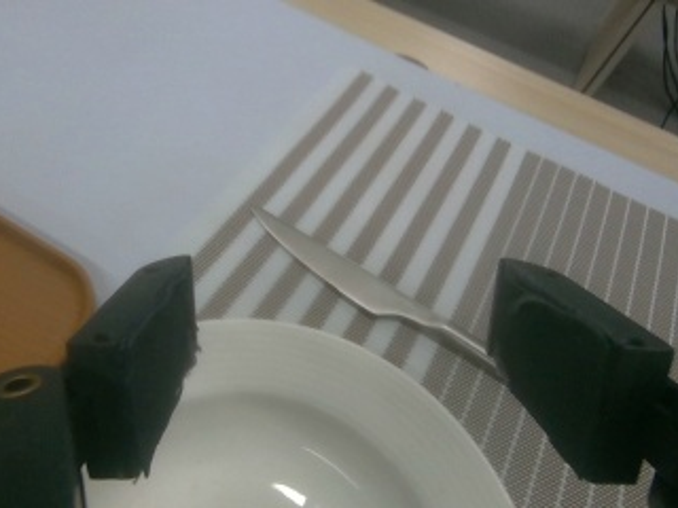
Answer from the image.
(1) Which has more distance from the camera: the point at (346, 464) or the point at (251, 221)?
Solution: It's the point at (251, 221).
(2) Is the point at (465, 134) or the point at (386, 286) the nearer one?
Solution: The point at (386, 286) is closer.
(3) How much more distant than the point at (450, 151) is the point at (414, 26)?
Solution: It's 92 millimeters farther away.
(4) What's the distance to the point at (143, 206) from the camera position?
Solution: Maybe 261 millimeters.
(5) distance the point at (251, 221) and the point at (346, 464)
Solution: About 144 millimeters apart.
